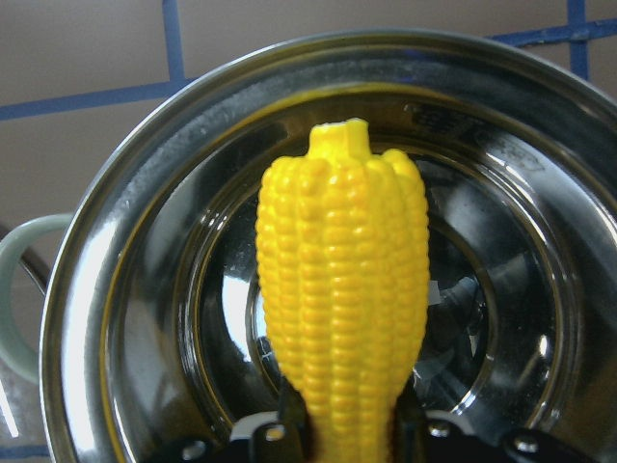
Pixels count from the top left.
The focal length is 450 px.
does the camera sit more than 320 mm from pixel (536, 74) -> No.
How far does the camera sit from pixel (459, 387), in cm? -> 23.7 cm.
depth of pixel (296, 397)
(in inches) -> 5.2 in.
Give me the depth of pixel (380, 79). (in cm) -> 15.7 cm.
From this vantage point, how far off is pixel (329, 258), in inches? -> 4.7 in.
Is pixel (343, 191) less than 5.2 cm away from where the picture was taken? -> No.
